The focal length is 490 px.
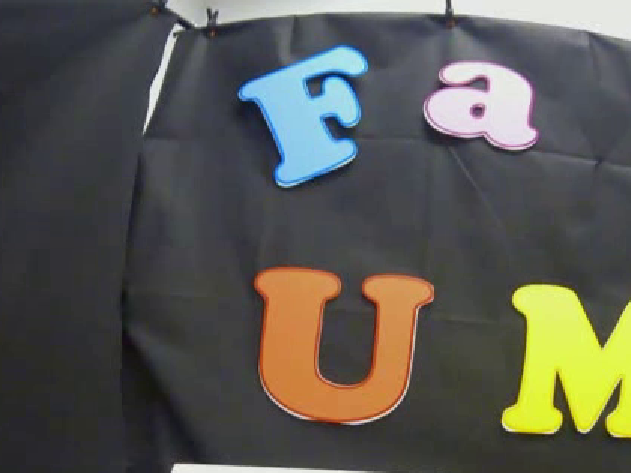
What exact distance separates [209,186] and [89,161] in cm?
25.4

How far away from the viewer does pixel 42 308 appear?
28.10 inches

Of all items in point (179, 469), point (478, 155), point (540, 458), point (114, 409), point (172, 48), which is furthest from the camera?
point (172, 48)

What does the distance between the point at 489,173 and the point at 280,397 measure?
61.5 centimetres

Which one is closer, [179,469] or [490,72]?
[179,469]

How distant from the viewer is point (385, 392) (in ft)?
2.578

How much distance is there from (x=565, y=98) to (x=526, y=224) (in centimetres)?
34.6

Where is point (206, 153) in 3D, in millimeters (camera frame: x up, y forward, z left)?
(207, 992, 227)

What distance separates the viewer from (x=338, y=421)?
30.76 inches

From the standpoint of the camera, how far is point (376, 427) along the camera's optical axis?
76.4 centimetres

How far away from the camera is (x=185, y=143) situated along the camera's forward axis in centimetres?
99.7

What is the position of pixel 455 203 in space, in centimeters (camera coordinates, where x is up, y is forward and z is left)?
(7.8, 87.2, -25.7)

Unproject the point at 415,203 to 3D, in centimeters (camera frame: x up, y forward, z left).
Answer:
(7.5, 88.9, -18.3)

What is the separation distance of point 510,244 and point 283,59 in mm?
677

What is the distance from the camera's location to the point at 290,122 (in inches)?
39.04

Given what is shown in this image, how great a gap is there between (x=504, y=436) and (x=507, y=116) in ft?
2.296

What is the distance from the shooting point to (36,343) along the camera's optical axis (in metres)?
0.688

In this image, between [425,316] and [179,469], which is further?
[425,316]

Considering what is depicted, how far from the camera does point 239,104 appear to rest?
1.034 meters

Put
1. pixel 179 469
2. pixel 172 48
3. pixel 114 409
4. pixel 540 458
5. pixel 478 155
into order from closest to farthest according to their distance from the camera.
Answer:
pixel 179 469 < pixel 540 458 < pixel 114 409 < pixel 478 155 < pixel 172 48

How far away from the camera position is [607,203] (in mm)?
800

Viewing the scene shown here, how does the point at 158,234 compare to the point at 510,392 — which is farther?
the point at 158,234

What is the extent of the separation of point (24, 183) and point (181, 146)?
0.359 metres
